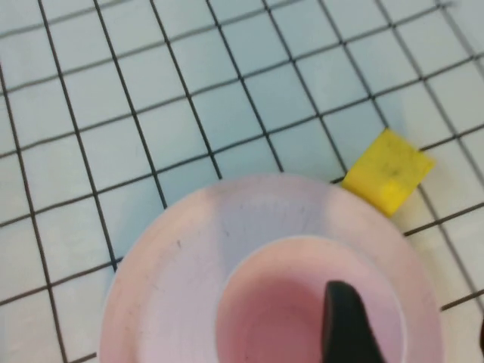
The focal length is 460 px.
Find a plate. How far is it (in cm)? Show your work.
Pixel: (163, 264)
Edge pixels: (119, 268), (423, 268)
Size in the image = 423 − 119 = 304 px
True size ≈ 17.8 cm
Depth = focal length × true size ÷ size in the image = 460 × 17.8 ÷ 304 = 26.9 cm
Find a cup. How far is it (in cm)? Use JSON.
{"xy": [277, 311], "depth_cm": 26.6}
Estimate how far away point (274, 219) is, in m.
0.283
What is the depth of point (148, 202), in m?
0.294
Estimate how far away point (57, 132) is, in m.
0.315
